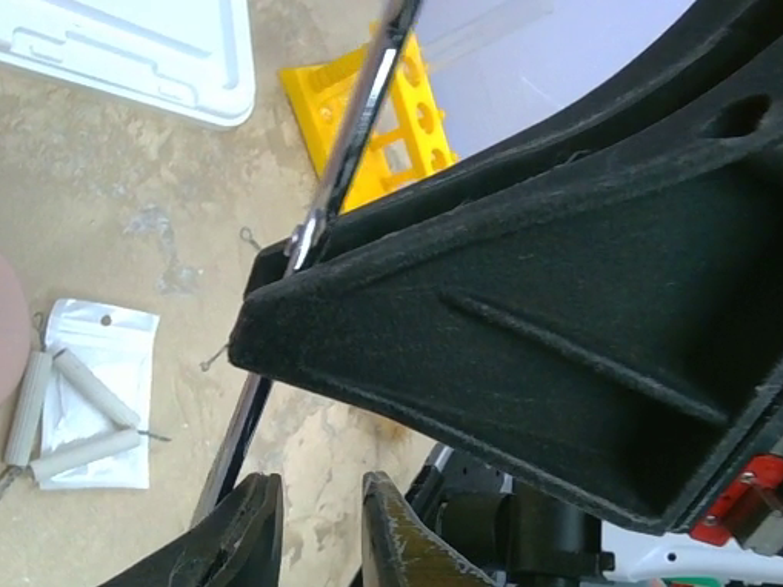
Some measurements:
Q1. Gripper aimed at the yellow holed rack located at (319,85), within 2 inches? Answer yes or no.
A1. no

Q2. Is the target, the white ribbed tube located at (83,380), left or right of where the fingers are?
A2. left

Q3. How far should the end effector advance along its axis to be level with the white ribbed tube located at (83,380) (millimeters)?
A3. approximately 143 millimeters

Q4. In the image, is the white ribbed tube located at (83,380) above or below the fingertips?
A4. above

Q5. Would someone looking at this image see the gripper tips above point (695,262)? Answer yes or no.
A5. no

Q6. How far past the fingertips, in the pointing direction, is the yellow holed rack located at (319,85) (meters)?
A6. approximately 0.401 meters

